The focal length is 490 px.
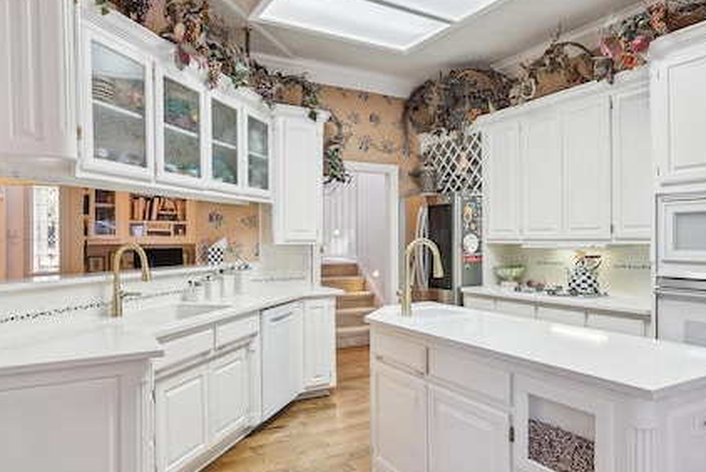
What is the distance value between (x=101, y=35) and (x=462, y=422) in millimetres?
2352

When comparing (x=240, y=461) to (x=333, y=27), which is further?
(x=333, y=27)

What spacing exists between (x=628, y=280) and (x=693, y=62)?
5.49ft

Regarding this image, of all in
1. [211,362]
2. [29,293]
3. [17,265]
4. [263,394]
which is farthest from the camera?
[17,265]

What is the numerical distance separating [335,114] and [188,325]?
308 cm

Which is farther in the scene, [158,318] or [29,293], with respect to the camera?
[158,318]

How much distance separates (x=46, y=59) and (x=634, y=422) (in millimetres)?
2363

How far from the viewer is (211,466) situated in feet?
9.22

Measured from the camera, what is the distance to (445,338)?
193 cm

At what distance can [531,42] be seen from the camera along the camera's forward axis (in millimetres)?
4194

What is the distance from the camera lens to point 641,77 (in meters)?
3.14

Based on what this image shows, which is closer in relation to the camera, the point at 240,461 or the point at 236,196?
the point at 240,461

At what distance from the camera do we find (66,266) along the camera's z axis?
13.8 ft

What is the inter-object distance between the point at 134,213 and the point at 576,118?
3537mm

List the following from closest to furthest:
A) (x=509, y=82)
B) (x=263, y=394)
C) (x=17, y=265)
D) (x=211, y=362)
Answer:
(x=211, y=362) < (x=263, y=394) < (x=509, y=82) < (x=17, y=265)

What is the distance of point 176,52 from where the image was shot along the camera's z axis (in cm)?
286

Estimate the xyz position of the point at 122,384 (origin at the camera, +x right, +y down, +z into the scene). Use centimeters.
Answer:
(-86, 56, 186)

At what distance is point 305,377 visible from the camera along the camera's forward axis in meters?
3.88

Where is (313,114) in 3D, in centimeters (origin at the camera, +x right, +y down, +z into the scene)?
(-33, -105, 422)

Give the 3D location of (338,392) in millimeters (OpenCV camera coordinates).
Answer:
(-117, 1325, 4125)

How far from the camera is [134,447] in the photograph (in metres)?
1.87

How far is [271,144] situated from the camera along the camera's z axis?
4.12 meters

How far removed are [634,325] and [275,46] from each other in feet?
11.8
